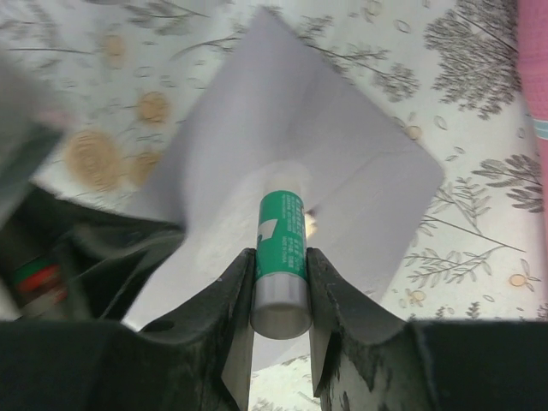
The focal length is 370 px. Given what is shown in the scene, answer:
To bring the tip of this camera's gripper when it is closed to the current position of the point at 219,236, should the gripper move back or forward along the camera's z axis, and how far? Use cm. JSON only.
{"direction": "forward", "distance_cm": 8.6}

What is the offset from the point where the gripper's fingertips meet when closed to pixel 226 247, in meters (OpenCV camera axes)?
(-0.033, 0.006, 0.087)

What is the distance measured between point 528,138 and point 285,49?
13.2 centimetres

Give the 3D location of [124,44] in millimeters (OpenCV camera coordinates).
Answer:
(-82, -88, 206)

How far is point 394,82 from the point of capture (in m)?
0.19

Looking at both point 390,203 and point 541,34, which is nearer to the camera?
point 541,34

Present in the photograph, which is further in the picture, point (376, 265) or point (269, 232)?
point (376, 265)

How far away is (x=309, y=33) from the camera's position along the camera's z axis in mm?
186

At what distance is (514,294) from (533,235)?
0.04 meters

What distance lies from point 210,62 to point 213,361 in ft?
0.57

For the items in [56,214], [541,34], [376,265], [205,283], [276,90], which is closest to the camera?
[56,214]

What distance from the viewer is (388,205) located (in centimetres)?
20.9

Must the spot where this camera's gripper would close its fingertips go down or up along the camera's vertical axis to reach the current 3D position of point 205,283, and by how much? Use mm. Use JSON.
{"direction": "down", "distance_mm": 33}

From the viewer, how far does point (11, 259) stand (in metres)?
0.11

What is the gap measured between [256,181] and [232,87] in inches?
2.13

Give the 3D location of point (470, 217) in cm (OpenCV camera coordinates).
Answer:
(10.9, 0.7, 20.3)

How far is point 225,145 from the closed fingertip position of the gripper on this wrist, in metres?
0.09

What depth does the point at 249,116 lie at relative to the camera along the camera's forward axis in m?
0.21

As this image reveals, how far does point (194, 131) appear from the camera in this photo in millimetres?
215

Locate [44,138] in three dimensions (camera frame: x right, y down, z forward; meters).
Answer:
(-0.055, -0.016, 0.089)

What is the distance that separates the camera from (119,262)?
172mm

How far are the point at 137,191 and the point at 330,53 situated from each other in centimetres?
14.1

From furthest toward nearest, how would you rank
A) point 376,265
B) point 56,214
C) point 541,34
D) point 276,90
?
point 376,265
point 276,90
point 541,34
point 56,214

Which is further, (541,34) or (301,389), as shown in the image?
(301,389)

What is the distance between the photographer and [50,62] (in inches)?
8.54

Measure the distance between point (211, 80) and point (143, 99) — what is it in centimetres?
4.3

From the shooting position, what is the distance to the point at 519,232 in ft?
0.66
